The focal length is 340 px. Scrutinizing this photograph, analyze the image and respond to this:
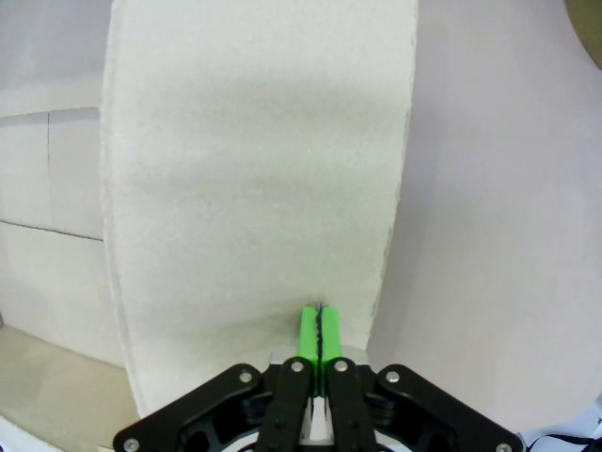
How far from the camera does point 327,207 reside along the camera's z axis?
11.9 centimetres

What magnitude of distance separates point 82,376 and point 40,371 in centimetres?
4.6

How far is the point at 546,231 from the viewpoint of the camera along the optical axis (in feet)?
0.681

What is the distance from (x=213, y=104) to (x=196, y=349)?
0.098 metres

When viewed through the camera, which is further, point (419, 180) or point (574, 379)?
point (574, 379)

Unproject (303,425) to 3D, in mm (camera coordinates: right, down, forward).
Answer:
(1, 48, 75)

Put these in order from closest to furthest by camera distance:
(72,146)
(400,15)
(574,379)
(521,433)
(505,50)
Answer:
(400,15)
(505,50)
(72,146)
(574,379)
(521,433)

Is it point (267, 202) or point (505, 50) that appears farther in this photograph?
point (505, 50)

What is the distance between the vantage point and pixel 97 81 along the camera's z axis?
0.184 meters

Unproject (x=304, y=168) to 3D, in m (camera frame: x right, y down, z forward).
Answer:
(0.001, -0.022, 0.112)

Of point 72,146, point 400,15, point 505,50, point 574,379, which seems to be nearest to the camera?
point 400,15

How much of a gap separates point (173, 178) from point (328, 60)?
64mm

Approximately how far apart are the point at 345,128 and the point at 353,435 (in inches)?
3.61

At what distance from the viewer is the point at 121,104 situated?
0.097 metres

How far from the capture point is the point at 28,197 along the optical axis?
212mm

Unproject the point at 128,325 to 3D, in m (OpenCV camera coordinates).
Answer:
(-0.074, 0.039, 0.127)

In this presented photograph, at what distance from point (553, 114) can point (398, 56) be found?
172mm

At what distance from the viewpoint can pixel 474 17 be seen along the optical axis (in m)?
0.166

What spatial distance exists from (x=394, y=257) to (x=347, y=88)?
0.461 feet

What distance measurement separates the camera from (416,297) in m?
0.227

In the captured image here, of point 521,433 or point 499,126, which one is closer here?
point 499,126

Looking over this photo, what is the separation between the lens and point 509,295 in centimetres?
22.5

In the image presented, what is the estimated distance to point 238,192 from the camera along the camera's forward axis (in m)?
0.112
